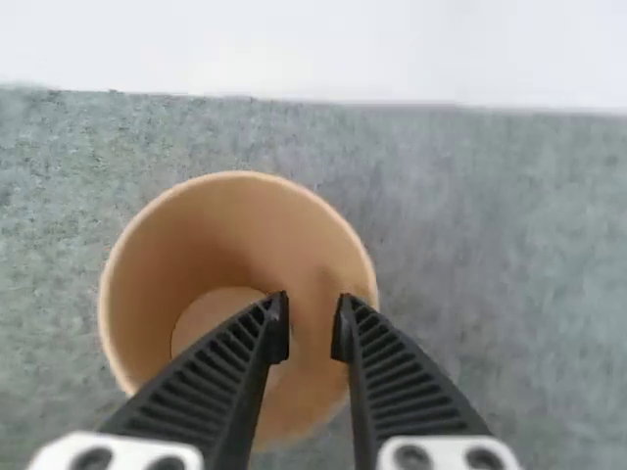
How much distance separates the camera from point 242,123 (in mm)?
256

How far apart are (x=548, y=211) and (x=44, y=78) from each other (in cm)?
29.5

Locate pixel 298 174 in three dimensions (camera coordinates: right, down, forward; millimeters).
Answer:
(-14, -33, 242)

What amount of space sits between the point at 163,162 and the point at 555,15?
0.260m

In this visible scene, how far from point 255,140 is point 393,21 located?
0.114 m

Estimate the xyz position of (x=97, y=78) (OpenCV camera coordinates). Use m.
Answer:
(-0.132, -0.092, 0.259)

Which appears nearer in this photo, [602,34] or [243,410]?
[243,410]

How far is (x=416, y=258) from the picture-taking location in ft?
0.731

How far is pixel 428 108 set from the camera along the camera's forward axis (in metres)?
0.266

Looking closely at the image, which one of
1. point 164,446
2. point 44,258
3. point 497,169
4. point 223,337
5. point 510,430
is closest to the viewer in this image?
point 164,446

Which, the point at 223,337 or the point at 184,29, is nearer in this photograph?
the point at 223,337

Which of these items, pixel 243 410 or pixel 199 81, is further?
pixel 199 81

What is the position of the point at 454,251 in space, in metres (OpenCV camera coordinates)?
(0.066, 0.008, 0.225)

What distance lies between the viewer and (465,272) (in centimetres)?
22.0

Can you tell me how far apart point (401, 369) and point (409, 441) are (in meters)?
0.022

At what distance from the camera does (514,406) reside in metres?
0.194

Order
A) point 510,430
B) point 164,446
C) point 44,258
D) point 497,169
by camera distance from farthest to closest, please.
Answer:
point 497,169, point 44,258, point 510,430, point 164,446

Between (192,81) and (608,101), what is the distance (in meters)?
0.252

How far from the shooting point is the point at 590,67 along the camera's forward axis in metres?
0.271

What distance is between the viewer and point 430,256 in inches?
8.80

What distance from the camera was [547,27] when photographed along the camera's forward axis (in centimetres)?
27.8

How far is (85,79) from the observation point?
259mm

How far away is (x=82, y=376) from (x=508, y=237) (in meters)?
0.213
